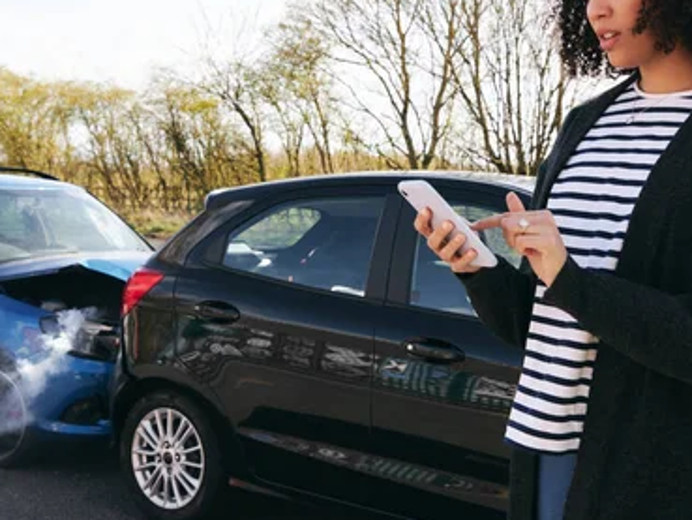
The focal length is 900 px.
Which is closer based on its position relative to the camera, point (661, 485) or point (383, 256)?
point (661, 485)

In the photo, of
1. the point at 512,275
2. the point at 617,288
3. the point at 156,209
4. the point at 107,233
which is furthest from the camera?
the point at 156,209

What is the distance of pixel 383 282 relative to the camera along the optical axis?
366cm

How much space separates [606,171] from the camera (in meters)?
1.53

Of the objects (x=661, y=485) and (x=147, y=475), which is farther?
(x=147, y=475)

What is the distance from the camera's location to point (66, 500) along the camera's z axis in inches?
182

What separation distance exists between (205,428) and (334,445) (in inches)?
27.9

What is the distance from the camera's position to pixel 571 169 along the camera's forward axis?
163 centimetres

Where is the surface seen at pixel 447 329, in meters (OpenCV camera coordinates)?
(0.38, 0.26, 3.43)

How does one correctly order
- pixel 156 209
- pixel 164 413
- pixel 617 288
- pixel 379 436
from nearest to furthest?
pixel 617 288
pixel 379 436
pixel 164 413
pixel 156 209

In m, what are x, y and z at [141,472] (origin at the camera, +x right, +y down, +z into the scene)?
(-0.96, 0.99, 4.31)

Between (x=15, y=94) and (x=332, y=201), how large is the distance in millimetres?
25801

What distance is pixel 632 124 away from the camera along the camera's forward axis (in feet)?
5.08

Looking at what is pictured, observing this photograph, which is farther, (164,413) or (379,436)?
(164,413)

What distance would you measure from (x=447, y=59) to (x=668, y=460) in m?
17.5

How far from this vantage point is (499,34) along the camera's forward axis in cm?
1781

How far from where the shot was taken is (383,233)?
3729mm

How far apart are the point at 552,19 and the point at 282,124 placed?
18.3 metres

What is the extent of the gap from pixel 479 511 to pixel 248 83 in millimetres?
17845

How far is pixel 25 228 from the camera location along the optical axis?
5940mm

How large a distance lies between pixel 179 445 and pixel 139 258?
222 centimetres

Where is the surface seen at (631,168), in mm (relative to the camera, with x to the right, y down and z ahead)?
(478, -154, 1494)

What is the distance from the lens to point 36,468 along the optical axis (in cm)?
510
